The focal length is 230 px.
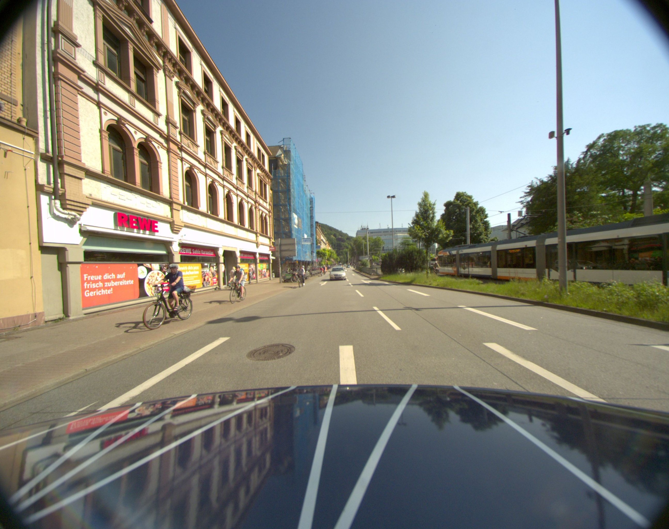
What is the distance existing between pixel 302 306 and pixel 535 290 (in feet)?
32.1

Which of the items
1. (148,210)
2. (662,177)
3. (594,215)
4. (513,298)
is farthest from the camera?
(662,177)

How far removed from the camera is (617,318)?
6.12 meters

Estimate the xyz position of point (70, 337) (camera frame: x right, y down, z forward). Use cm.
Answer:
(-685, 183, 607)

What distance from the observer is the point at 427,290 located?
14.5m

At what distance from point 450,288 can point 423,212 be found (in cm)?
749

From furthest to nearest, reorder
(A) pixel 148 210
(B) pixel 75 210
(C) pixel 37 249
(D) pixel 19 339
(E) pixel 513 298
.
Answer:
1. (A) pixel 148 210
2. (E) pixel 513 298
3. (B) pixel 75 210
4. (C) pixel 37 249
5. (D) pixel 19 339

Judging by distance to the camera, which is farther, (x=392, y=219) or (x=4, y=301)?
(x=392, y=219)

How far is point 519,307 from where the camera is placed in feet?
28.5

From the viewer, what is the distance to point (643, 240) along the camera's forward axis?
993 centimetres

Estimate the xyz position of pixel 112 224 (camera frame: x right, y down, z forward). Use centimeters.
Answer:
(-856, -162, 899)

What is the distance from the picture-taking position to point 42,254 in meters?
7.05

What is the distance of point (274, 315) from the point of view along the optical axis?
8322 mm

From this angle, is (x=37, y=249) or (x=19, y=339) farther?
(x=37, y=249)

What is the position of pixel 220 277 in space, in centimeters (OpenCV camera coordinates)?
(-829, 75, 1691)

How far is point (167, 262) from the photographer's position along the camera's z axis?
12066 mm

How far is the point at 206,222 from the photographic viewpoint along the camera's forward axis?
15277 millimetres

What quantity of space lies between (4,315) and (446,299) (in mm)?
14384

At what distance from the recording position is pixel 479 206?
151ft

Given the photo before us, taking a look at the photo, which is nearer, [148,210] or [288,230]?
[148,210]

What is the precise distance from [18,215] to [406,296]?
45.0ft

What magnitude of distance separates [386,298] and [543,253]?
37.0 feet

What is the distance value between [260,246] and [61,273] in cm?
1760
